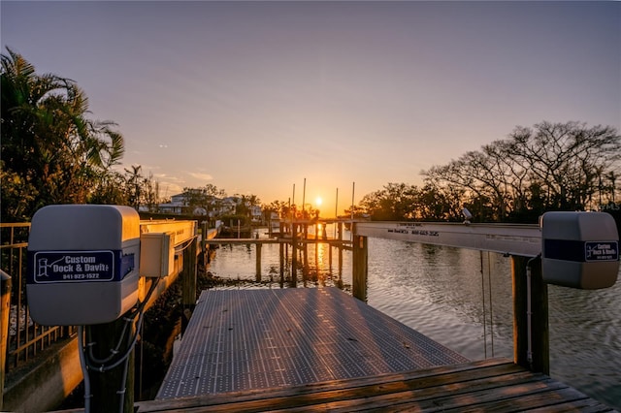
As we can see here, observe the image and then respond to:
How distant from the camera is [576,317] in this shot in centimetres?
954

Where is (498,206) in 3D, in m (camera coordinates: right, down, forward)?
(22.53, -0.06, 39.78)

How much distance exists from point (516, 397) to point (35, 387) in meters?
4.77

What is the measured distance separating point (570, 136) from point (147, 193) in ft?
151

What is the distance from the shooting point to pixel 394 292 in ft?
43.5

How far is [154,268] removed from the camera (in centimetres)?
191

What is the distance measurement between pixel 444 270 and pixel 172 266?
18.1m

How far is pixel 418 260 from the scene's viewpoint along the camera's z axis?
22656 millimetres

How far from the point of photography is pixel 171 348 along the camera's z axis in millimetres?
8273

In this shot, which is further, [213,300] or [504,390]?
[213,300]

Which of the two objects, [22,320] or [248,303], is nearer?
[22,320]

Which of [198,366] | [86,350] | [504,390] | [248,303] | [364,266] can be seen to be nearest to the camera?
[86,350]

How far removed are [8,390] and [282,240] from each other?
47.2 ft

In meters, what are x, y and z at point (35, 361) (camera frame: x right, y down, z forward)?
(-3.15, 1.77, 3.79)

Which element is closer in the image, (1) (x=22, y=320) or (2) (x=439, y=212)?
(1) (x=22, y=320)

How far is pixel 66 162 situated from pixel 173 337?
17.1ft

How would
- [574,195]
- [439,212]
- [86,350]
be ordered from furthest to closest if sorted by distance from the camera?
[439,212] > [574,195] > [86,350]

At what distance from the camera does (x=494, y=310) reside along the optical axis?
1057cm

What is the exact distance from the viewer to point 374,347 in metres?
4.77

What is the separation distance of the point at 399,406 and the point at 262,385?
1.63 metres

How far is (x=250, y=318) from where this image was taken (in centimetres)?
641

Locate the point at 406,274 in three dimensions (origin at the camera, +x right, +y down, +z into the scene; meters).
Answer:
(4.91, 3.52, 17.05)

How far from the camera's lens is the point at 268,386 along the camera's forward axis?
3.54 meters
